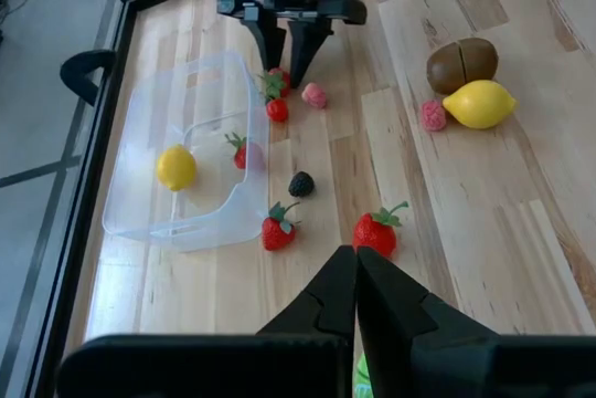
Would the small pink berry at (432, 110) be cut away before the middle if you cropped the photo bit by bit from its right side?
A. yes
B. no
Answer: A
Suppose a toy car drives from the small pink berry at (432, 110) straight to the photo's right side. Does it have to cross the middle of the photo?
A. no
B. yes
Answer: A
